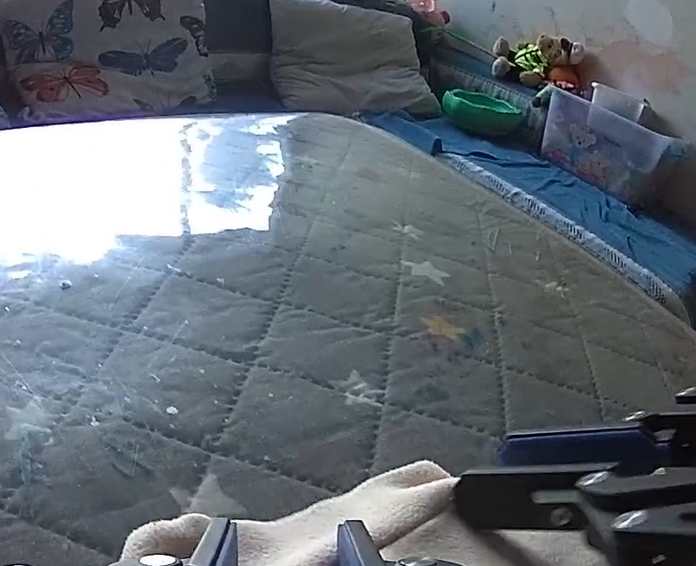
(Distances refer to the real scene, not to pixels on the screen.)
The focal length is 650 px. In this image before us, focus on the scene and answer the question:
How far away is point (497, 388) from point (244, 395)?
11.5 cm

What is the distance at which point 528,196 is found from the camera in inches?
64.25

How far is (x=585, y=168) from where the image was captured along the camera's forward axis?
1917 millimetres

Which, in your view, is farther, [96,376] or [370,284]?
[370,284]

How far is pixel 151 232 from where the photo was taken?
1.105ft

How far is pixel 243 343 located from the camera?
0.268 m

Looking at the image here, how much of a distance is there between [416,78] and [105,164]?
75.84 inches

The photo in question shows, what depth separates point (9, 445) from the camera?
7.38 inches

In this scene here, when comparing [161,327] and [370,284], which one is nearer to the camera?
[161,327]

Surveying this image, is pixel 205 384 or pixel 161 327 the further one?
pixel 161 327

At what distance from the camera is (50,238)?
1.021ft

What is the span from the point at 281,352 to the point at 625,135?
1834mm

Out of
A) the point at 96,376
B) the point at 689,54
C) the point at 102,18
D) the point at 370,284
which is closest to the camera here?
the point at 96,376

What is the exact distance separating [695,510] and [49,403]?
205 millimetres

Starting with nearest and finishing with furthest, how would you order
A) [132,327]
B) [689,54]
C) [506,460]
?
[506,460] < [132,327] < [689,54]

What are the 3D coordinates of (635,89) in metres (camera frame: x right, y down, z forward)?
(0.990, -0.691, 1.996)

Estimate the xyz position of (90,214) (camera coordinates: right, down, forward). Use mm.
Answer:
(-143, -42, 341)

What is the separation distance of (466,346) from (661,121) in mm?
1999

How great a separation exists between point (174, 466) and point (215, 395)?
0.134 ft

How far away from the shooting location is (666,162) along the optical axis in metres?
1.769

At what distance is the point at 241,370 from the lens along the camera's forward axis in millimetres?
251

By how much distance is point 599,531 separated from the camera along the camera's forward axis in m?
0.138

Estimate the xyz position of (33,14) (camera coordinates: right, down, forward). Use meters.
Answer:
(-0.798, -0.741, 1.446)
